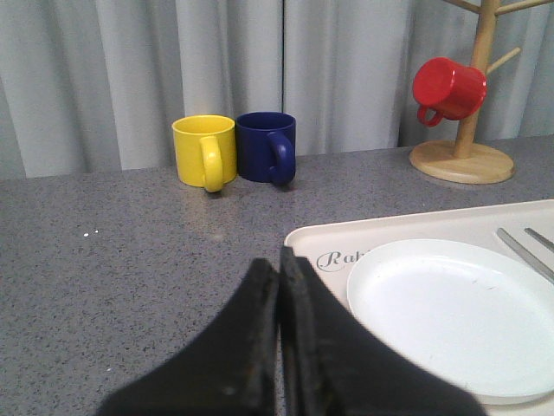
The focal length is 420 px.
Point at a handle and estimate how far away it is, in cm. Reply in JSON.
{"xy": [212, 160], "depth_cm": 54.5}
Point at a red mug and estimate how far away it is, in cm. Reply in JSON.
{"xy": [451, 88], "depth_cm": 53.4}
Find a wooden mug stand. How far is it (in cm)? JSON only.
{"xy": [462, 160], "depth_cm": 64.9}
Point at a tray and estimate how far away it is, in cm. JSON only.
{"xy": [331, 246], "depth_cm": 46.6}
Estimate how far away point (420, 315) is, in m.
0.37
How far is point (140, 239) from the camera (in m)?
0.48
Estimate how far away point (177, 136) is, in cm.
58.7
